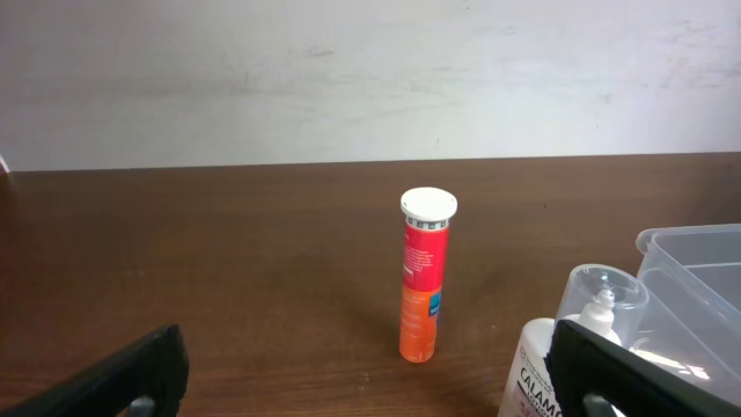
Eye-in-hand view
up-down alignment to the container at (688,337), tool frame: down by 4.2 inches
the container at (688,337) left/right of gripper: right
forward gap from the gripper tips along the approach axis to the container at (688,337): 4.3 inches
